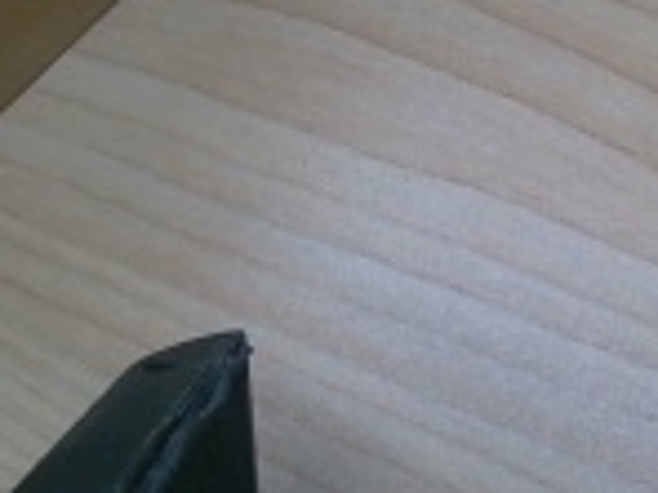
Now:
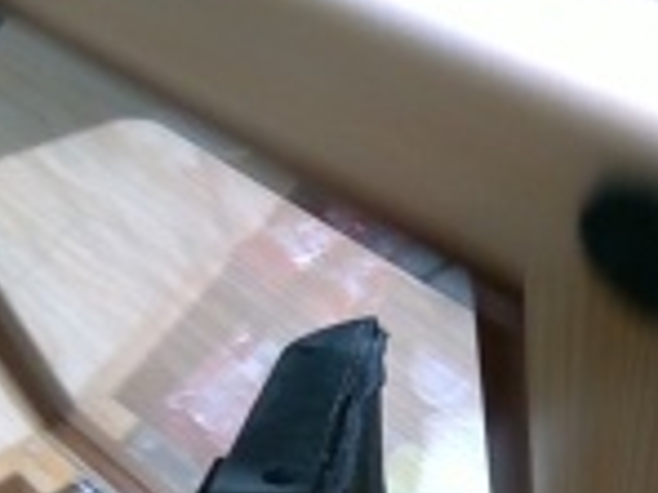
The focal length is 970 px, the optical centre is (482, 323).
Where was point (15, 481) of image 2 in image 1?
out of view
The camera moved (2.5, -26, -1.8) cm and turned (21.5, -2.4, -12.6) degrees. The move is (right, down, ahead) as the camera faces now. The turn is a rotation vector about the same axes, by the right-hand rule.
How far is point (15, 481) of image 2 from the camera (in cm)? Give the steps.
In image 1: out of view, so can't triangulate
Depth ≈ 30.7 cm
